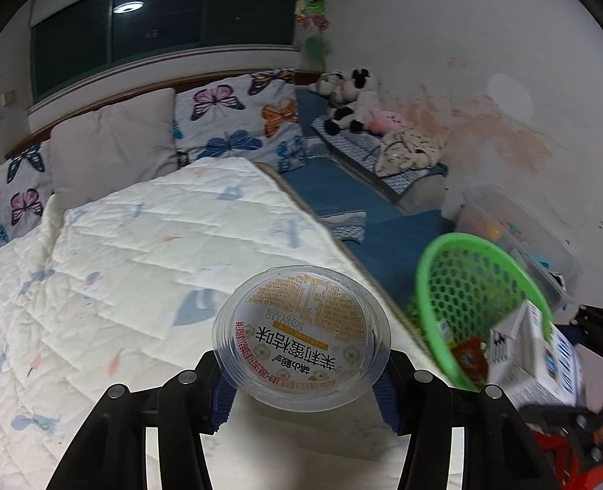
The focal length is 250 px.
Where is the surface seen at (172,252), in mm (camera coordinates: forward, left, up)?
(263, 147, -7)

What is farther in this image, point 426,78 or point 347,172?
point 347,172

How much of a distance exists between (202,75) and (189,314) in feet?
5.697

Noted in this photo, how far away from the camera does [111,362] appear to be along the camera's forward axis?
0.158 m

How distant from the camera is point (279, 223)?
1.027 ft

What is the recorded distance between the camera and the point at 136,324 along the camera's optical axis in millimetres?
191

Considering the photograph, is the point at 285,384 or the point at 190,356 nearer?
the point at 285,384

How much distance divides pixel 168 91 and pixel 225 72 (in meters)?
0.862

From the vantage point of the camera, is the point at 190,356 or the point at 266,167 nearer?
the point at 190,356

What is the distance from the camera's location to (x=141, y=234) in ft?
0.928

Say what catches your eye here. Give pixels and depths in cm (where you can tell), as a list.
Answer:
- carton (534, 360)
- blue mat (365, 199): 97.4 cm
- clear storage box (522, 236)
- white quilt (139, 273): 23.6 cm
- clear plastic cup (302, 335)

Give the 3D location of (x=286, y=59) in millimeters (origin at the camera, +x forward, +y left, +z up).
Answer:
(1531, 116, 1400)

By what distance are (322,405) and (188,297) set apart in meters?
0.186

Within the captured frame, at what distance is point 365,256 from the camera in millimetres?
715

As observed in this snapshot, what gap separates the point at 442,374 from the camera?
175 mm

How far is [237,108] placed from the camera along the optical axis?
0.896 metres

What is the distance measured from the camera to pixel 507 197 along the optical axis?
2.186 ft

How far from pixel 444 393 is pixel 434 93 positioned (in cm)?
113.4
